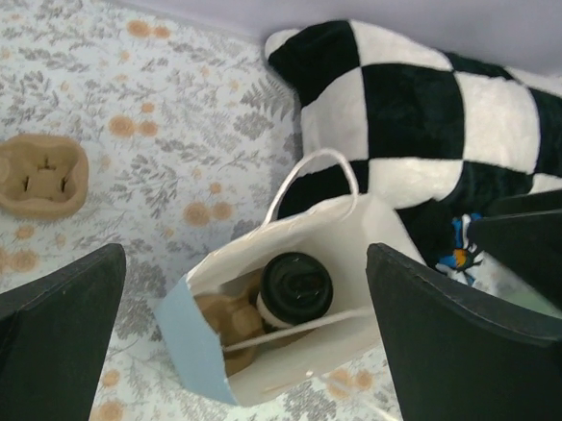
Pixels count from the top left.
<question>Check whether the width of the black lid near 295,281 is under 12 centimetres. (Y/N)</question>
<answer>Y</answer>
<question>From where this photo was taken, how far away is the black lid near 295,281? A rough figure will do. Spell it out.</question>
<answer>forty-nine centimetres</answer>
